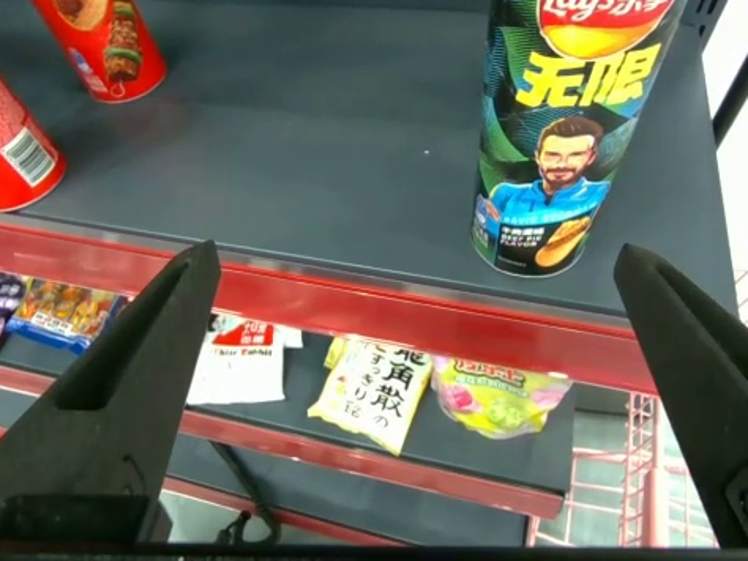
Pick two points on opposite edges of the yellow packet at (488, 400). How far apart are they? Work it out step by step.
Real size ≈ 13.4 cm
Endpoints: (436, 392), (551, 411)
Apparent size = sqrt((551 - 436)^2 + (411 - 392)^2) = 117 px
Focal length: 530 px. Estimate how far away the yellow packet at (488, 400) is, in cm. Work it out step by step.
Depth = focal length * real size / apparent size = 530 * 13.4 / 117 = 60.7 cm
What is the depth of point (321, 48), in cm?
46.3
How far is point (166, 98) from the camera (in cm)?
43.9
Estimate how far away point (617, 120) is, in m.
0.207
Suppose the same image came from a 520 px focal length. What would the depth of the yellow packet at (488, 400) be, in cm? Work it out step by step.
Depth = focal length * real size / apparent size = 520 * 13.4 / 117 = 59.6 cm
